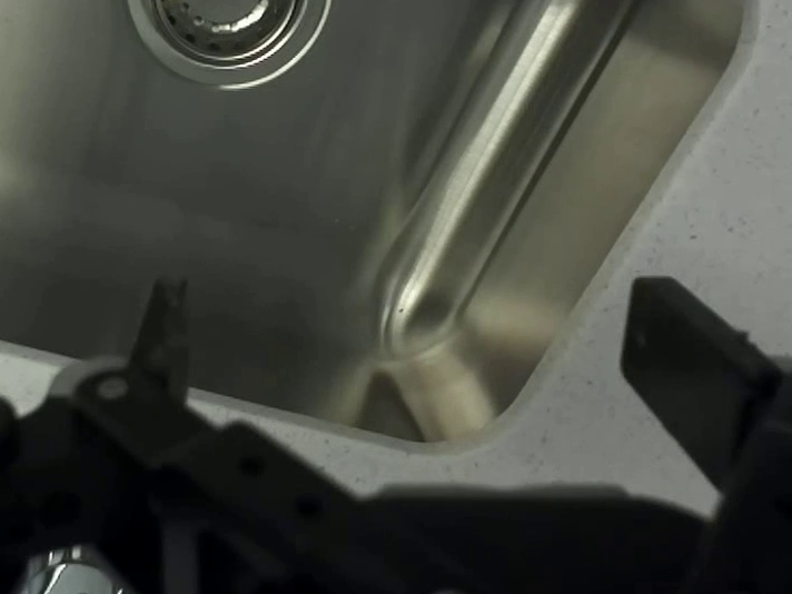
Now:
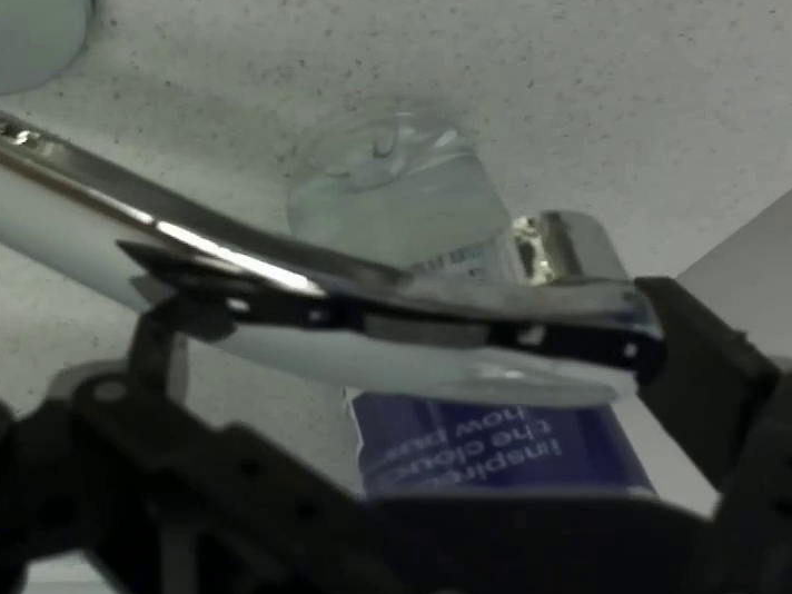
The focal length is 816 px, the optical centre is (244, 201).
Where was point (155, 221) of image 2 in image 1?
out of view
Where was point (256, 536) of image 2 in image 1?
on the gripper
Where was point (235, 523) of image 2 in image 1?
on the gripper
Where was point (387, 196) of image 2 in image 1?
out of view
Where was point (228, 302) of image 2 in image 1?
moved
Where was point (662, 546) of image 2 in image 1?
on the gripper
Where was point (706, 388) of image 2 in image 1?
on the gripper
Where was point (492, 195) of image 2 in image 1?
out of view
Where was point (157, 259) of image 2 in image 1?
moved
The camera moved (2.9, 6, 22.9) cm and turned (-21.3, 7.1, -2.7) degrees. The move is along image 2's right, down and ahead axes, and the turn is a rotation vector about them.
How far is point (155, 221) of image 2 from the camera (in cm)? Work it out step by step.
Match in image 1: out of view, so can't triangulate
Estimated depth ≈ 13.1 cm
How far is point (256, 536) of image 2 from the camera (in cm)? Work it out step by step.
Match in image 1: it moves with the camera, so can't triangulate
Estimated depth ≈ 8.2 cm
